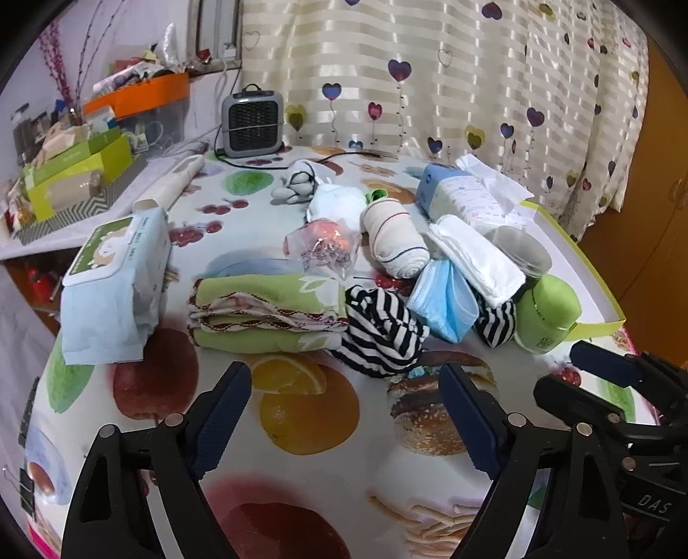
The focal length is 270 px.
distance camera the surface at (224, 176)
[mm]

378 millimetres

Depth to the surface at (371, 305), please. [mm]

184 millimetres

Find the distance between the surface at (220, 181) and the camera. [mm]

367 millimetres

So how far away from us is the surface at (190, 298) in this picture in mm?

165 millimetres

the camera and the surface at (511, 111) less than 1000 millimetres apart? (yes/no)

yes

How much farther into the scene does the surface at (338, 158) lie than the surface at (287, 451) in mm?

325 millimetres

